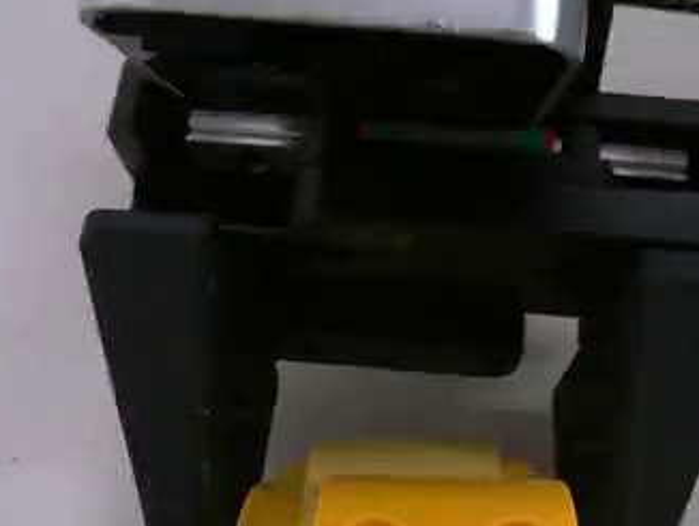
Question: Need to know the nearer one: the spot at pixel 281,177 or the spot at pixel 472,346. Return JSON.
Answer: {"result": "spot at pixel 281,177"}

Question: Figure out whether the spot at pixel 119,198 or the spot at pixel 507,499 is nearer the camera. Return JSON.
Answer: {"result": "spot at pixel 507,499"}

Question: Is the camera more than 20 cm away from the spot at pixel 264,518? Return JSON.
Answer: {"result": false}

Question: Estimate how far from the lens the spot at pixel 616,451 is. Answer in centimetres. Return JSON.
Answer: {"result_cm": 11.5}

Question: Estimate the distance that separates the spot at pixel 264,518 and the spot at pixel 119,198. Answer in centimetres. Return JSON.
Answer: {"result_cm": 16.4}

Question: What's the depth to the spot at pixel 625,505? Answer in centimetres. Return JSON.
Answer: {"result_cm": 11.4}

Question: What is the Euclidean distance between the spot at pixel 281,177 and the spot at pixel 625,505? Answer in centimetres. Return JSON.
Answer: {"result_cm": 6.9}

